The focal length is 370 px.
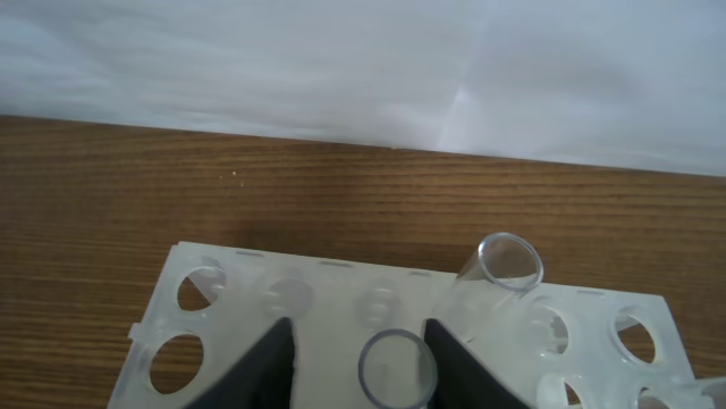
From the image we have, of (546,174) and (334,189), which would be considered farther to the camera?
(546,174)

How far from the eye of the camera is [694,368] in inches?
8.32

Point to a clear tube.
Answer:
(396, 369)

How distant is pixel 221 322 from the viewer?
121 millimetres

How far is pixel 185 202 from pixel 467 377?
0.233 m

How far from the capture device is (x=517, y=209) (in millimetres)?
267

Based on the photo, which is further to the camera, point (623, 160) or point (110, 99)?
point (623, 160)

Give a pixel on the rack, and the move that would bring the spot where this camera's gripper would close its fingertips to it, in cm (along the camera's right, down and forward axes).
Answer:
(227,301), offset (-4.4, -0.3, 2.8)

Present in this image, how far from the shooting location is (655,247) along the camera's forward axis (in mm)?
256

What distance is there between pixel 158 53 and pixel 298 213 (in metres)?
0.136

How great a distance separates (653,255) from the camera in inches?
9.93

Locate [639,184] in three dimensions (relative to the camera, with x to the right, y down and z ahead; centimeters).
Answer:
(22.3, -1.6, 28.7)

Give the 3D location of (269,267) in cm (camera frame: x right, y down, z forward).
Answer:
(-3.1, 2.2, 13.2)

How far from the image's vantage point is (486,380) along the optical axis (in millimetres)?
68

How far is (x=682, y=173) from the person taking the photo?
297mm

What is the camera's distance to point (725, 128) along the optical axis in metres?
0.259

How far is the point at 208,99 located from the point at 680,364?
0.288m

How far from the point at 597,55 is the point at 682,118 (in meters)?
0.096
